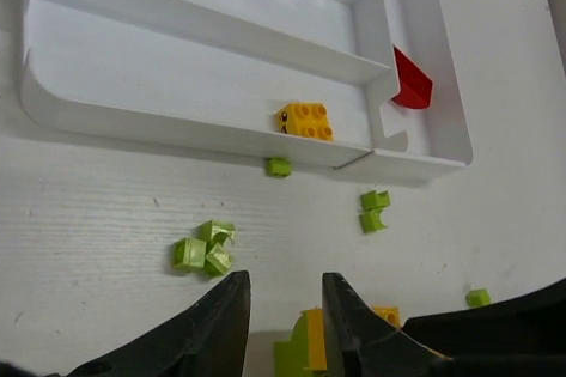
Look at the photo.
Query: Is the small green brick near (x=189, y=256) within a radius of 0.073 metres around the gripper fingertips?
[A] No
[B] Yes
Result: A
